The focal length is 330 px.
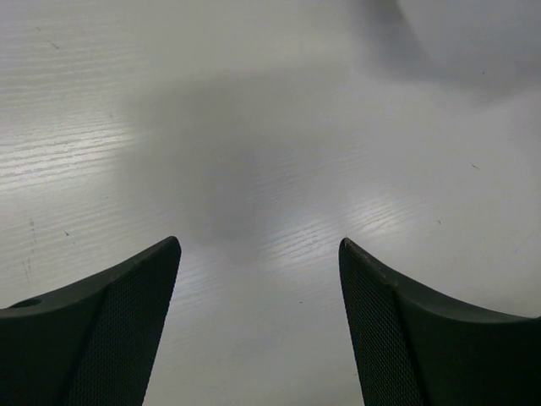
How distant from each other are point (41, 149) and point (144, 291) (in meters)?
0.171

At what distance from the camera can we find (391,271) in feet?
0.342

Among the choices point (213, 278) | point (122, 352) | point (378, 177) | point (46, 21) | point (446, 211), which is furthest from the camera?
point (446, 211)

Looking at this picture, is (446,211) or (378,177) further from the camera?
(446,211)

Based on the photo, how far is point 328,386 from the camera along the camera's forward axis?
347 mm

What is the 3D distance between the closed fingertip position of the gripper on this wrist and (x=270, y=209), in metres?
0.135

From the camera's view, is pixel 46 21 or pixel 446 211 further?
pixel 446 211

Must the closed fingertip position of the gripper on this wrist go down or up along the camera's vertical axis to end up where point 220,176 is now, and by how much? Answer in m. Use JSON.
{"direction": "up", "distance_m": 0.038}

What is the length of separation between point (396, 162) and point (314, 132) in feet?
0.313

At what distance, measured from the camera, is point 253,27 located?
25.0 cm

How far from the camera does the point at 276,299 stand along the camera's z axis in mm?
305

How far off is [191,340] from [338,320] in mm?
146

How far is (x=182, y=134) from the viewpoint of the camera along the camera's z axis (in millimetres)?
248

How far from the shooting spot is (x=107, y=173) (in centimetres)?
23.7

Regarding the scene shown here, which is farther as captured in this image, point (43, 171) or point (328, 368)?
point (328, 368)

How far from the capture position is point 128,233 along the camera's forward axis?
25.0cm

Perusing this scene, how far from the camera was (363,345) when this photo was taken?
0.360ft

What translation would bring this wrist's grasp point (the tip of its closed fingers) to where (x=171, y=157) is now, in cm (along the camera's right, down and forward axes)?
(-6.8, -5.0, 10.0)

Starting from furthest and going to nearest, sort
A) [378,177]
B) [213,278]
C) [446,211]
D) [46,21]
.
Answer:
[446,211], [378,177], [213,278], [46,21]

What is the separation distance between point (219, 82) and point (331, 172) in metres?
0.123

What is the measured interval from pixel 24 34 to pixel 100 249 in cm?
14.8

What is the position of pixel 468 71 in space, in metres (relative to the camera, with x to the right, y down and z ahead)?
(0.200, -0.131, 0.327)

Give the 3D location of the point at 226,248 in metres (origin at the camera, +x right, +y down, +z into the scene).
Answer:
(-0.035, 0.038, 0.278)

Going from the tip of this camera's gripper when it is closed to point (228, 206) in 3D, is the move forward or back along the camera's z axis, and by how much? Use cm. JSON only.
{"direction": "forward", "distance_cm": 12.2}

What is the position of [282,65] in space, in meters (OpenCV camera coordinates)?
(0.011, -0.109, 0.263)

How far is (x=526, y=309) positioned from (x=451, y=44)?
368 millimetres

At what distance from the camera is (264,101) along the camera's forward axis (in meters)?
0.263
